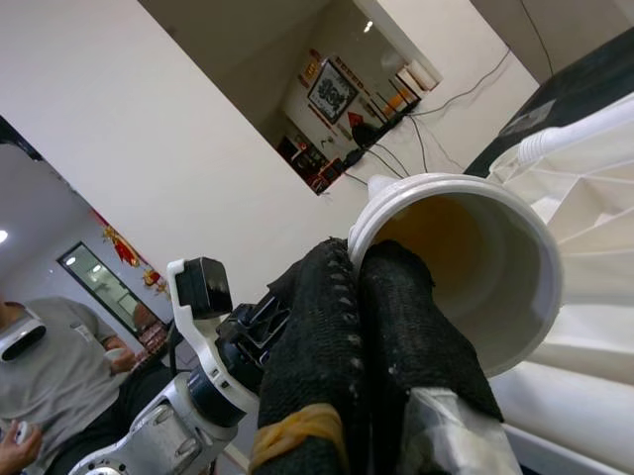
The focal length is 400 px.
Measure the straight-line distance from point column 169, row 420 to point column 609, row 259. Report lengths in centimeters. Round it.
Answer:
Just about 30 centimeters.
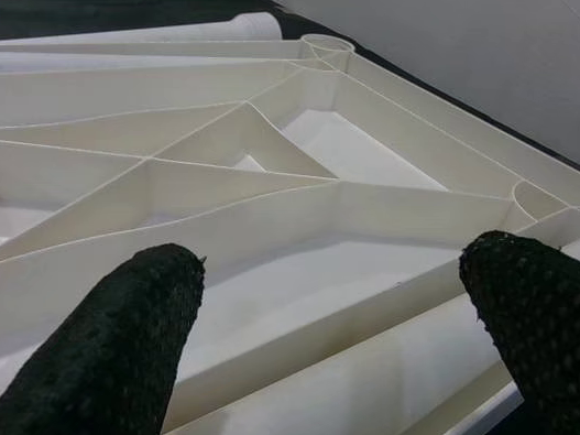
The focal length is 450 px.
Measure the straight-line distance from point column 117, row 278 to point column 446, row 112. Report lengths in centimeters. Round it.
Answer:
Just about 32 centimeters.
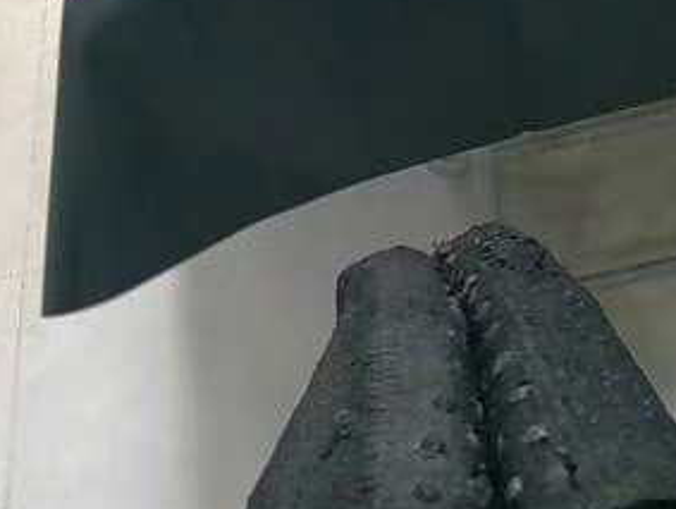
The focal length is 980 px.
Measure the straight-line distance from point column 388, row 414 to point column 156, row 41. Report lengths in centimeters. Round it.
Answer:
Just about 31 centimeters.
